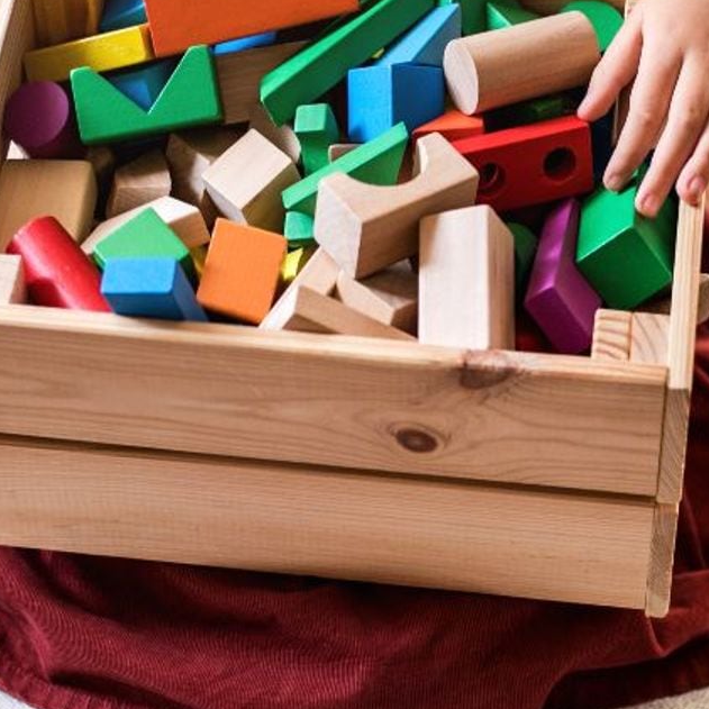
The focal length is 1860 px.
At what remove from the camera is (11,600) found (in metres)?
1.03

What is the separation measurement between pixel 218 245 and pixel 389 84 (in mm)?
119

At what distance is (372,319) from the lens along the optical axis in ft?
2.66

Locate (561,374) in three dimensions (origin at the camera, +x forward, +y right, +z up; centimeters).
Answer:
(78, 9, -1)

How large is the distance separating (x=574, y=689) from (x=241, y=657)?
7.7 inches

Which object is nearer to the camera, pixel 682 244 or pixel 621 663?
pixel 682 244

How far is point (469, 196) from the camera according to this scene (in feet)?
2.76

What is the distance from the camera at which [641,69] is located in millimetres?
863

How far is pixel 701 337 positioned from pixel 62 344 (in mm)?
526

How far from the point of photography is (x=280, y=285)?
856 millimetres

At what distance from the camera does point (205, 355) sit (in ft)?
2.62

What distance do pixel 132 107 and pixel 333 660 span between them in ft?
1.01

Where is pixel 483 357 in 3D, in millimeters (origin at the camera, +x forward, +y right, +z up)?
(779, 54, -1)

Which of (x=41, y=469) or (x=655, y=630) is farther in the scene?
(x=655, y=630)

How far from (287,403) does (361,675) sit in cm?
22

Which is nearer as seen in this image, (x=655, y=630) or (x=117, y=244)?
(x=117, y=244)

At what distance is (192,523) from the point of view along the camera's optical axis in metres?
0.91

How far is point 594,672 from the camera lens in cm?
106

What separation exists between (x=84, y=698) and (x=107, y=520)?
167mm

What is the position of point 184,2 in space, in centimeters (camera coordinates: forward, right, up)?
(90, -8, 17)

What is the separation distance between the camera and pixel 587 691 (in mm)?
1056
